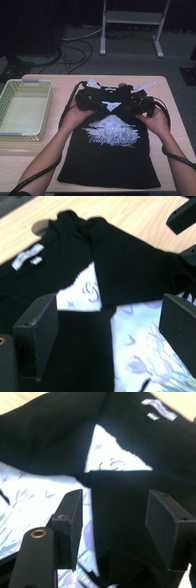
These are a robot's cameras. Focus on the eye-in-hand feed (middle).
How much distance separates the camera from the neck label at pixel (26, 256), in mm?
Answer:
271 mm.
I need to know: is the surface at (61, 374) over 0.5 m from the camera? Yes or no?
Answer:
No.
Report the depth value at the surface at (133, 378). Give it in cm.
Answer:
19.0 cm.
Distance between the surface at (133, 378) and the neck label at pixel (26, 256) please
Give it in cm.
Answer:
22.4 cm.
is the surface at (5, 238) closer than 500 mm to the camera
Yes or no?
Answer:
Yes.
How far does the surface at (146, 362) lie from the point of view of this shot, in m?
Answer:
0.199 m.
